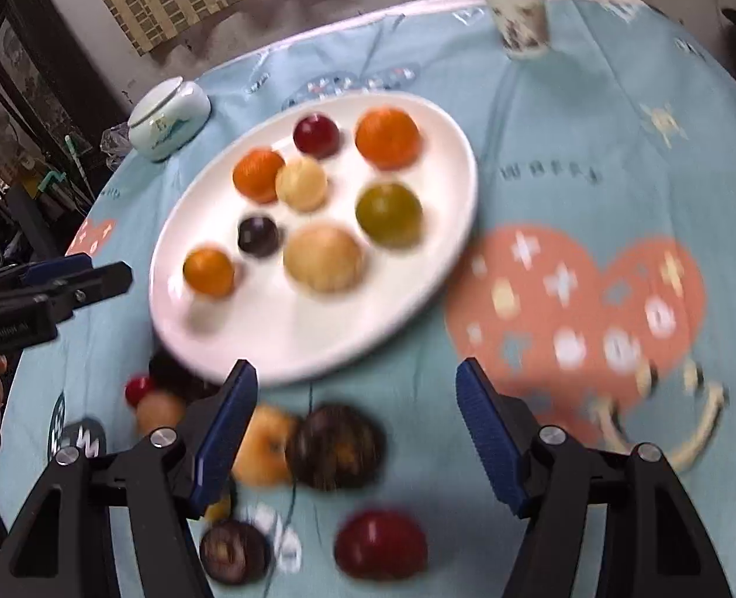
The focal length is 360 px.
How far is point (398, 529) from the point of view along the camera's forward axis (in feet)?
0.396

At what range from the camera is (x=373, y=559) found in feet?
0.382

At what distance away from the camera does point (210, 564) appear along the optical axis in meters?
0.139

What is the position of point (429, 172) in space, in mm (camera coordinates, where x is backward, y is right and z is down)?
(-232, 43, -86)

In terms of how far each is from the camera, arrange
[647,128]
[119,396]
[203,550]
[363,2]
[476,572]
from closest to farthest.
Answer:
1. [476,572]
2. [203,550]
3. [647,128]
4. [119,396]
5. [363,2]

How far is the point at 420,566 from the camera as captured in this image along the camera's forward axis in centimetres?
11.6

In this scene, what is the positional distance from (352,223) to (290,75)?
13.10 inches

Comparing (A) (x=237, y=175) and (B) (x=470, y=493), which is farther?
(A) (x=237, y=175)

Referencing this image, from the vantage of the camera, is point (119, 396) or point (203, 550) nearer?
point (203, 550)

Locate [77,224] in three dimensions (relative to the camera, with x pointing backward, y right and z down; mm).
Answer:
(-1976, -2151, -510)

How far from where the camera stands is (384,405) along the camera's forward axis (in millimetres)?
178

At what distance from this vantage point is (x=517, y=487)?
66 mm

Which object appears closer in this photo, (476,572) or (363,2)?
(476,572)

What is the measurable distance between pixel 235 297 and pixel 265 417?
106mm

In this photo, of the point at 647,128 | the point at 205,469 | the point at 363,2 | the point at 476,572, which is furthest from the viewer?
the point at 363,2

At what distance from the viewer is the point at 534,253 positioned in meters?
0.186

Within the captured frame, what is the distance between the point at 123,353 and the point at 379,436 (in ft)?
0.806

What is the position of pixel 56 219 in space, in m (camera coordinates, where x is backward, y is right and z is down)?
(-2.226, -2.754, -0.642)

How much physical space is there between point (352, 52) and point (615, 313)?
17.17 inches

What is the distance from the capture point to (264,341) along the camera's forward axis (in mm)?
214

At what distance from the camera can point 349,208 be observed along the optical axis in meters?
0.246

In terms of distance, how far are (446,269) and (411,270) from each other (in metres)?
0.037

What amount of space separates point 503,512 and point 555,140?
0.240m
